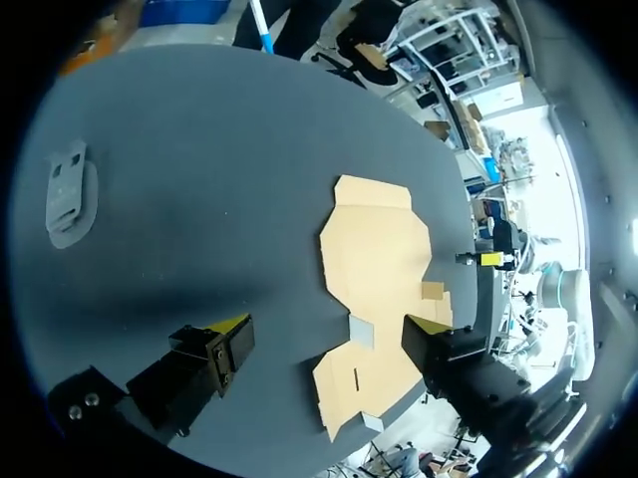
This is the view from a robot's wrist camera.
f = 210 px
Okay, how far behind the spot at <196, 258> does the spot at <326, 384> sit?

5.2 centimeters.

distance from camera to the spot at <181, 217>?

15.6 centimeters.

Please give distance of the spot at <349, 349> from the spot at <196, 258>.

21.4 centimeters.

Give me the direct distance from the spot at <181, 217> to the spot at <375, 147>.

31.6 centimeters.

